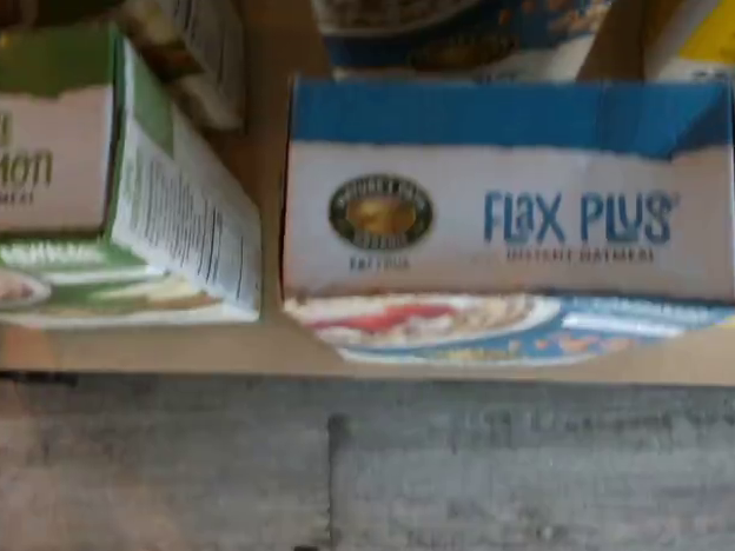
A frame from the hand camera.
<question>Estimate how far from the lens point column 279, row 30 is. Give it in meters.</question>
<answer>0.420 m</answer>
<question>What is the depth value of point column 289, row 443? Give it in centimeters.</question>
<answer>46.5 cm</answer>
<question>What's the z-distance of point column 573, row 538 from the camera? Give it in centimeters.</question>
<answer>44.4 cm</answer>
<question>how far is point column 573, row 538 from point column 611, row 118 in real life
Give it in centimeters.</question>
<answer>32.7 cm</answer>
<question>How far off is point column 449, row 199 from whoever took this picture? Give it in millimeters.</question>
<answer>199 mm</answer>
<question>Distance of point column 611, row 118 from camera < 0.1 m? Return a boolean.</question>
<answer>false</answer>
